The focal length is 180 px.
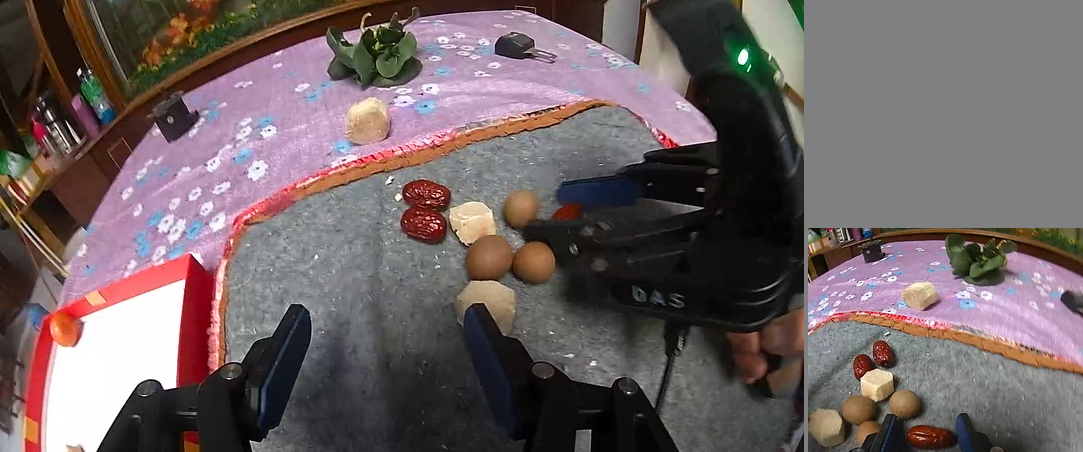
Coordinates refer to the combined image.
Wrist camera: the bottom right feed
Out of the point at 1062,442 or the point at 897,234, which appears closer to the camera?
the point at 1062,442

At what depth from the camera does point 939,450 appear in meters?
0.102

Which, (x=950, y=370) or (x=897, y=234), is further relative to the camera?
(x=897, y=234)

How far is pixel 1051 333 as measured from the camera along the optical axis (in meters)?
0.198

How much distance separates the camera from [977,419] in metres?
0.119

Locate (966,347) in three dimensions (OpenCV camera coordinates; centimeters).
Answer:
(1.9, 0.7, 16.6)

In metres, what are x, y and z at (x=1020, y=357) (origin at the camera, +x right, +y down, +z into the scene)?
(0.071, 0.014, 0.155)

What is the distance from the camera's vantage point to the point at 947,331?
183 millimetres

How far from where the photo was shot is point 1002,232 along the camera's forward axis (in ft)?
3.305

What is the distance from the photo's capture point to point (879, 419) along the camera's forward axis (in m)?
0.117

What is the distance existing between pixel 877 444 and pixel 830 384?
0.340 ft

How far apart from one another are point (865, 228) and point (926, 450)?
1.627 meters

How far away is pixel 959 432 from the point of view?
101 mm

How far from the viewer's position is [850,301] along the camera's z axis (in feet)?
0.898

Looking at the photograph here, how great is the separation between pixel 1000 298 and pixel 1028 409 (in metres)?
0.173

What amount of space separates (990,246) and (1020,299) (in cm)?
10.3

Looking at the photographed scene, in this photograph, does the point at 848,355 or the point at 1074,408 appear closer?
the point at 1074,408
